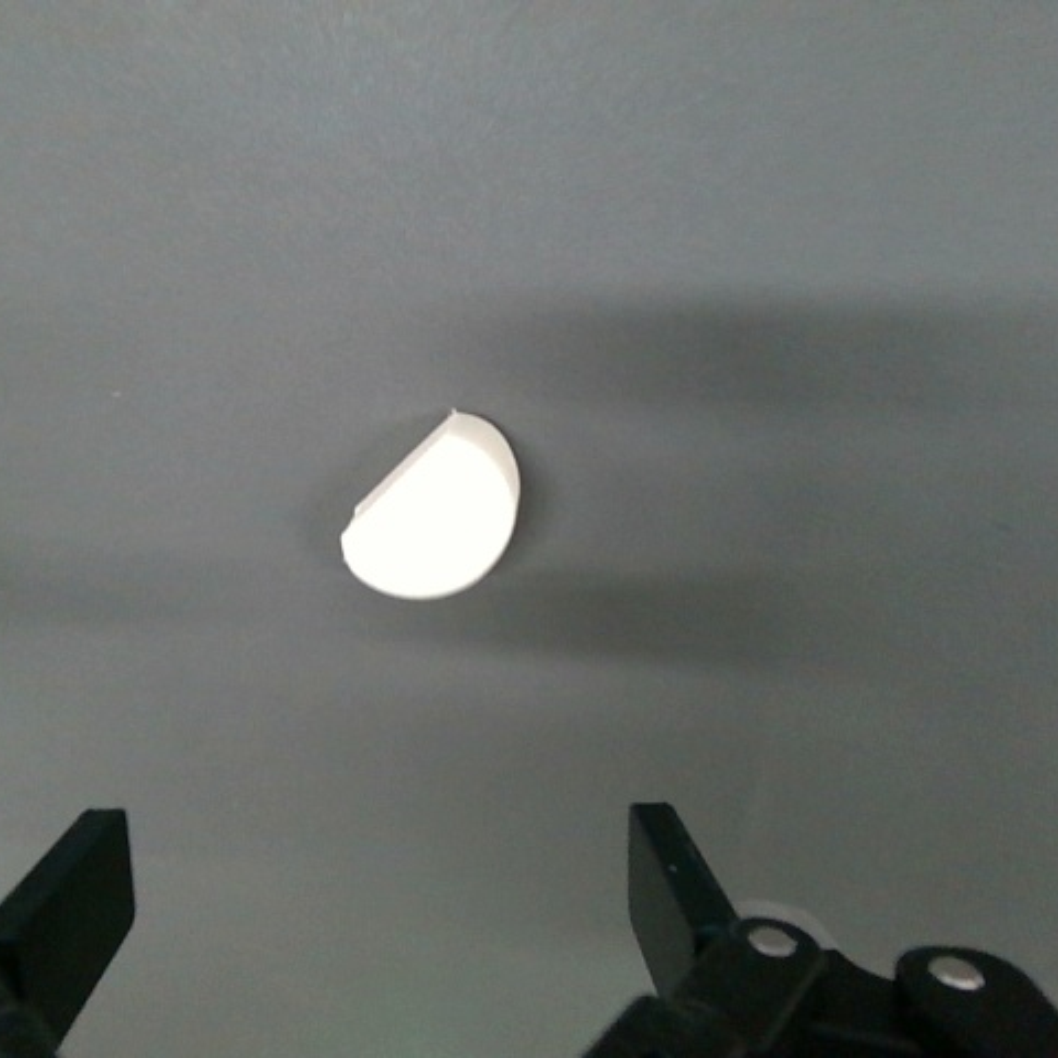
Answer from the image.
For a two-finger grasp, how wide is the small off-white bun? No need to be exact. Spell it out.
Four centimetres
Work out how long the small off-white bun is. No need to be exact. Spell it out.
Six centimetres
